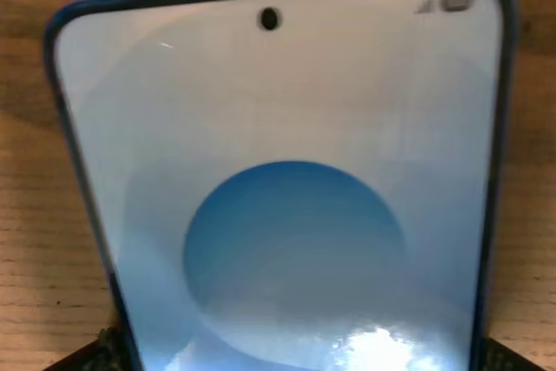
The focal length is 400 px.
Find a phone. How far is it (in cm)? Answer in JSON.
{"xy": [283, 123], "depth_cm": 7.0}
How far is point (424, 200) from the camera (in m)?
0.075
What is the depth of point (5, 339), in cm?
9.6
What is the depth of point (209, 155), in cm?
7.3
